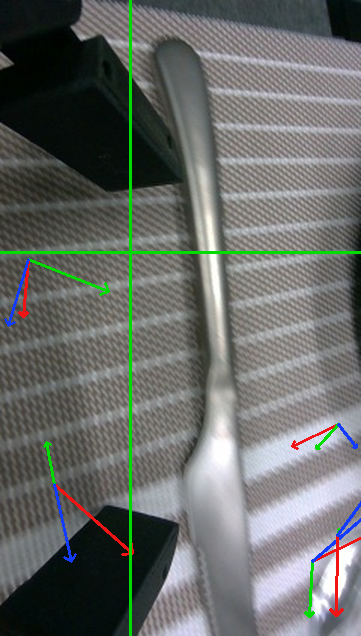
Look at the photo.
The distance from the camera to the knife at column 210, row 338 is 10cm.
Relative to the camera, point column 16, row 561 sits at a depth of 9cm.
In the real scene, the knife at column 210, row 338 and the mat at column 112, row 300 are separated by 3cm, point to point.
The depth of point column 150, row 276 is 10cm.
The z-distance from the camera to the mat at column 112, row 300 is 10cm.
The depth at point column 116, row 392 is 10cm.
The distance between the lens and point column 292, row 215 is 12cm.
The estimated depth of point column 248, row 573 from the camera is 11cm.
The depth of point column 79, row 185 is 10cm.
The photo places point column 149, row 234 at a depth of 10cm.
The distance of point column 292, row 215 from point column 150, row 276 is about 6cm.
